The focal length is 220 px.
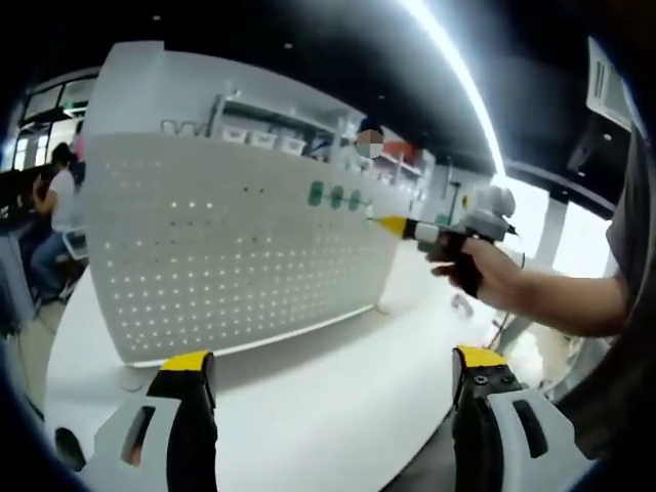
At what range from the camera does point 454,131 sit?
123.51 inches

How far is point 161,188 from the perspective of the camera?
0.204m

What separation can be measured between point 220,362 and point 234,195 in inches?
11.85

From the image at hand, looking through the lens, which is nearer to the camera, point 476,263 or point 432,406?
point 476,263

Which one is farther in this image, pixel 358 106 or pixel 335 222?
pixel 358 106

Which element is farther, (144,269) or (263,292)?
(263,292)

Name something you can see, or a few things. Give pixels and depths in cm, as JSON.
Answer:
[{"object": "counter", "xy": [309, 390], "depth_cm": 33.1}]

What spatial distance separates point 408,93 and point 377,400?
3556 millimetres

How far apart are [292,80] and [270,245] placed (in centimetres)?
312.8

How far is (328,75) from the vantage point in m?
2.328

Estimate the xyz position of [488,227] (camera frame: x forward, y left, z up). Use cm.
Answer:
(21.8, -19.5, 2.9)

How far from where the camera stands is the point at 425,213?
4.872 metres

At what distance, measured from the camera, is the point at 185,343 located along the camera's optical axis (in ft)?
0.963

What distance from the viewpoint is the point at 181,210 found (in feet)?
0.770

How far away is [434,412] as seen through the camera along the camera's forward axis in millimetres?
298

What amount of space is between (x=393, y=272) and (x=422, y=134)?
3.858 metres

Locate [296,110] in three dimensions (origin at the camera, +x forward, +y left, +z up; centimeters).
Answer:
(258.7, 48.2, 198.1)

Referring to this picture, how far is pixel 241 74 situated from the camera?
1.898 m
